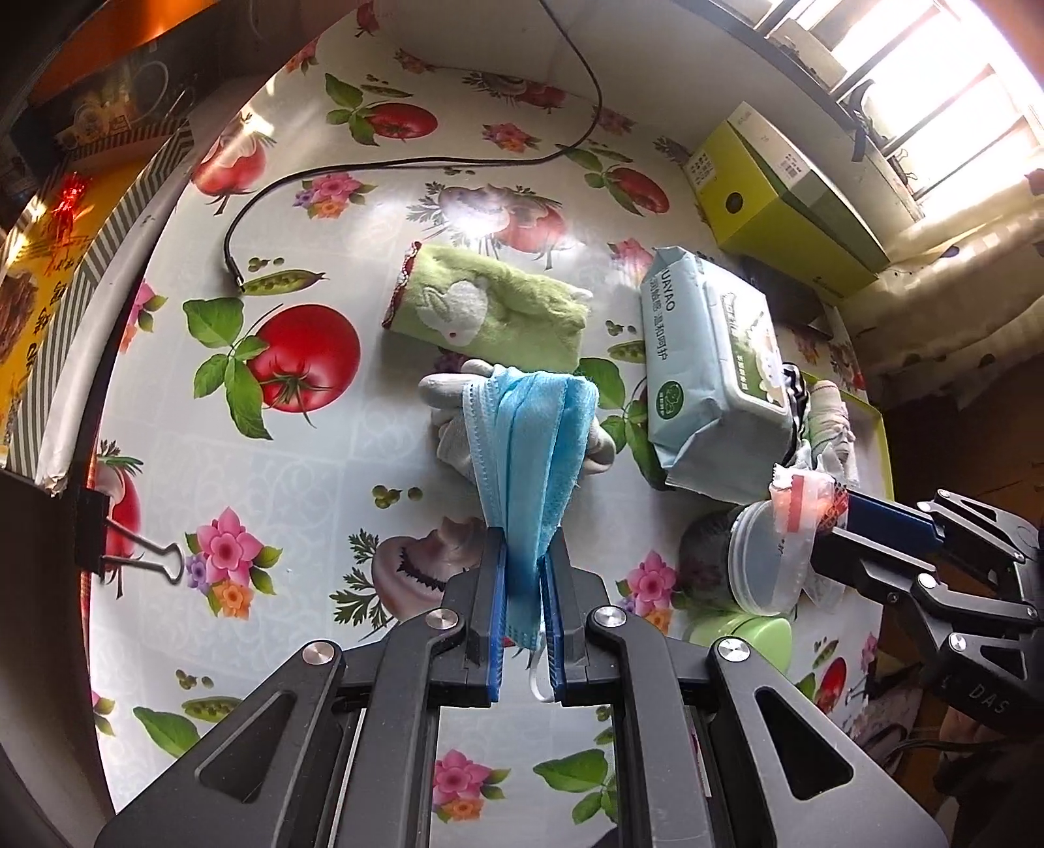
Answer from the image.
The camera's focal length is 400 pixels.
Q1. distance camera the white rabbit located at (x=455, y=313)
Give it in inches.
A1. 8.0

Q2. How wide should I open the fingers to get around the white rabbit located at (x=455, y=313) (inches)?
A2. 1.4

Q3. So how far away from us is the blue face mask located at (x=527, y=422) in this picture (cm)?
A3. 10.0

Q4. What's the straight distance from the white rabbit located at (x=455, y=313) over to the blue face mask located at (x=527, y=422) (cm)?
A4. 12.5

